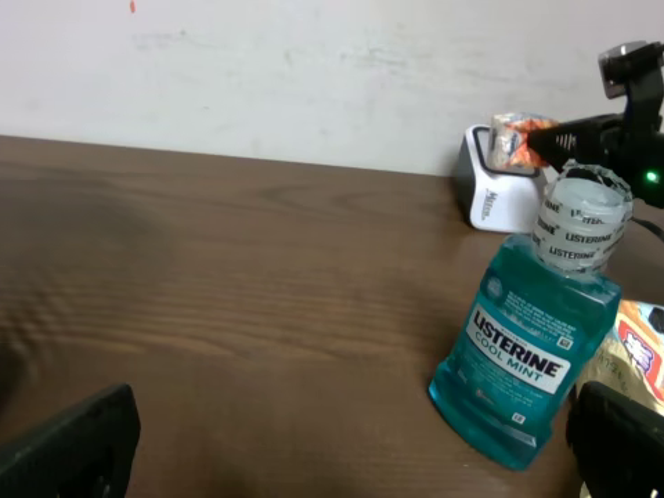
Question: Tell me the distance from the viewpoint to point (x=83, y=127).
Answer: Approx. 0.578m.

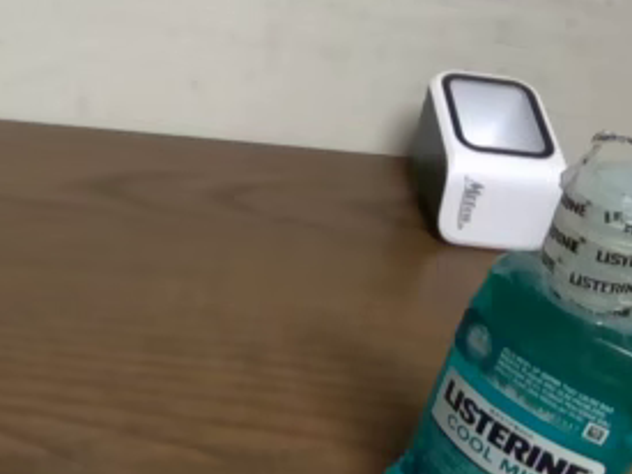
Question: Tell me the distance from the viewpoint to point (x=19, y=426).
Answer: Approx. 0.316m.

